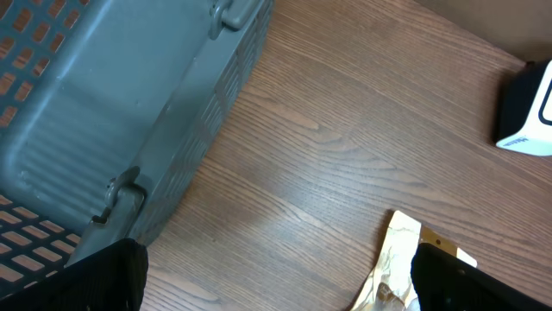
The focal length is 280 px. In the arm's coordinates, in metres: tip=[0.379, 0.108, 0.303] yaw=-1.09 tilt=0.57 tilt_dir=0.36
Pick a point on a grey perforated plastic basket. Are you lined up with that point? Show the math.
Grey perforated plastic basket: pixel (125, 70)
Where the gripper would land: (258, 202)
Error right in the image ≈ -0.196 m
Error up in the image ≈ 0.186 m
Image right, in the arm's axes = (cos(yaw), sin(yaw)) = (cos(-1.09), sin(-1.09)) = (0.462, -0.887)
Image up, in the arm's axes = (-sin(yaw), cos(yaw)) = (0.887, 0.462)
Move = error right × image right + error up × image up = -0.196 × (0.462, -0.887) + 0.186 × (0.887, 0.462) = (0.074, 0.260) m
Goal = tip + move = (0.379, 0.108) + (0.074, 0.260) = (0.453, 0.368) m
Length of the move = √(0.074² + 0.260²) = 0.270 m
Lined up (within 0.02 m)? 0.270 ≥ 0.02, so no
